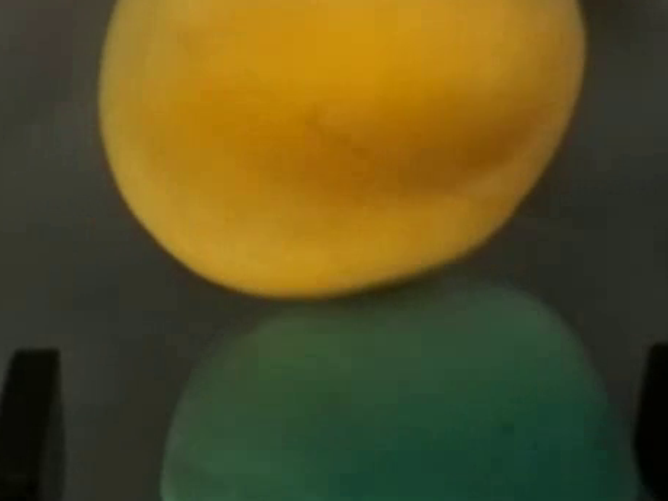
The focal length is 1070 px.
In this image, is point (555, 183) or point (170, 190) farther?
point (555, 183)

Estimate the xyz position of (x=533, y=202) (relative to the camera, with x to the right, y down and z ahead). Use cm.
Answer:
(2.7, -0.6, 15.2)

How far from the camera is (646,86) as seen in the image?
5.56 inches

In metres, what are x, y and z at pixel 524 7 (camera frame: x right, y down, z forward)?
(0.020, -0.026, 0.119)

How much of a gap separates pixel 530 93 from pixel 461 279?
0.04 metres

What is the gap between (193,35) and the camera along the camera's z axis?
0.393ft

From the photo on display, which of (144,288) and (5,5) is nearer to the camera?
(5,5)

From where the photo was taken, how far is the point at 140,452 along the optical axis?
17.3 cm

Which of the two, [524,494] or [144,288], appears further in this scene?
[144,288]

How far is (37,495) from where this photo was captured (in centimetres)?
11.5

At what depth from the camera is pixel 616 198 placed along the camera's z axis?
15.1 cm

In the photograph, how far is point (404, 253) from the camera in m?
0.13

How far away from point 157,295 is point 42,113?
0.03 m

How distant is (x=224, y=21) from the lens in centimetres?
11.9

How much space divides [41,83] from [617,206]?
0.262 feet

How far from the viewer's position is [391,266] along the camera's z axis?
135 mm

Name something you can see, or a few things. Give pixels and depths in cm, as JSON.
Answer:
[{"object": "green ball", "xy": [397, 465], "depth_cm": 13.6}, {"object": "yellow ball", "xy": [340, 66], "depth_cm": 11.9}]
